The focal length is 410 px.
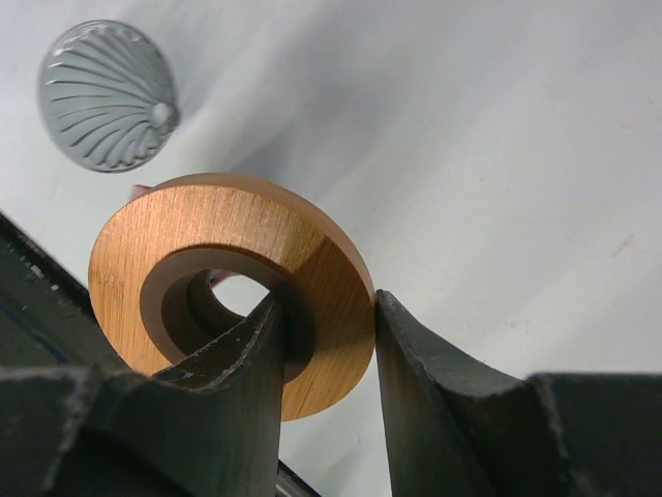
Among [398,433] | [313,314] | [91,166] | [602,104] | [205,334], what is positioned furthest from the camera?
[602,104]

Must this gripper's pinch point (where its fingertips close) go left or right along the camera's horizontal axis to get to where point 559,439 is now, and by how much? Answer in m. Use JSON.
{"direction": "right", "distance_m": 0.020}

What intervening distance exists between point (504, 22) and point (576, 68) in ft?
0.240

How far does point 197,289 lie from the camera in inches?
6.16

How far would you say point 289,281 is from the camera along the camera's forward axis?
13.1 cm

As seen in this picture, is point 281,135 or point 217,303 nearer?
point 217,303

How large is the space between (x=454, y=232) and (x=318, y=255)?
0.889ft

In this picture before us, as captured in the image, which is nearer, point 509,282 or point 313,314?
point 313,314

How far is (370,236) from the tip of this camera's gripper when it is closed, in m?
0.234

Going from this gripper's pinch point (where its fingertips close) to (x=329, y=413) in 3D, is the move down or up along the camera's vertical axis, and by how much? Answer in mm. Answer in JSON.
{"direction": "down", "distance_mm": 149}

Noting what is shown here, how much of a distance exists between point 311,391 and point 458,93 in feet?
0.982

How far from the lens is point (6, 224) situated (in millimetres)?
418

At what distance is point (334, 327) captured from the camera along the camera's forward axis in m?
0.138

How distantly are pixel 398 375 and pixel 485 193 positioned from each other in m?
0.306

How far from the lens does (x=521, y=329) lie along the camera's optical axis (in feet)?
1.245

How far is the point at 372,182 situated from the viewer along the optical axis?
1.216 ft

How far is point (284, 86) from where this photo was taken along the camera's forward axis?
364 mm

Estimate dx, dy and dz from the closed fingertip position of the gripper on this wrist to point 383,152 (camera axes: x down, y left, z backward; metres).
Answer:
(-0.105, -0.044, -0.216)

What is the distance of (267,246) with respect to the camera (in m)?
0.126

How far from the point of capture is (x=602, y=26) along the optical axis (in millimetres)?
332

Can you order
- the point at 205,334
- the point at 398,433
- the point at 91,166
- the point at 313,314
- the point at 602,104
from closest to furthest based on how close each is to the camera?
the point at 398,433 → the point at 313,314 → the point at 205,334 → the point at 91,166 → the point at 602,104

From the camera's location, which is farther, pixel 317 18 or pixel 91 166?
pixel 317 18

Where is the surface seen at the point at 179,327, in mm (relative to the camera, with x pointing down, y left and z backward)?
(29, 58, -150)

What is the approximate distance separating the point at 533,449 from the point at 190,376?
0.058m

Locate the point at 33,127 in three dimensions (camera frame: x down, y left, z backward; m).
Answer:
(-0.121, 0.298, -0.394)

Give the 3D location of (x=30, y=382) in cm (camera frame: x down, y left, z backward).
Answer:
(1.1, 2.6, -3.4)

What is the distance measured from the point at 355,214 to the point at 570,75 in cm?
21.9
